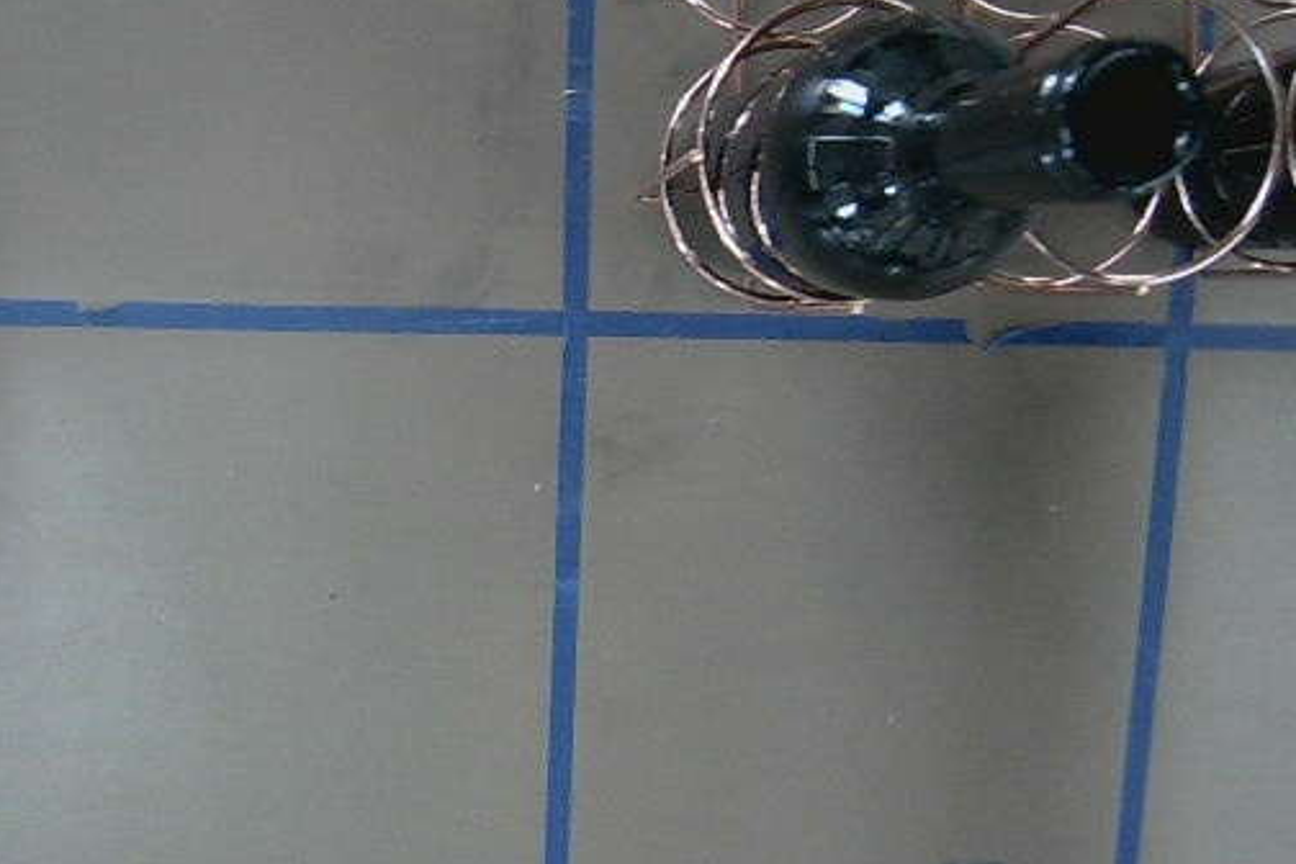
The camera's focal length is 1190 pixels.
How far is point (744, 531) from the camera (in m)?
0.471
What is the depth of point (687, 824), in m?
0.487
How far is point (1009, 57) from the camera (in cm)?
28.8
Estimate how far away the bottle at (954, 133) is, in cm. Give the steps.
Real size ≈ 6.3 cm
Endpoints: (893, 17), (1011, 242)
Apparent size = √((1011 − 893)² + (242 − 17)²) = 254 px
Distance = focal length × real size / apparent size = 1190 × 6.3 / 254 = 29.5 cm
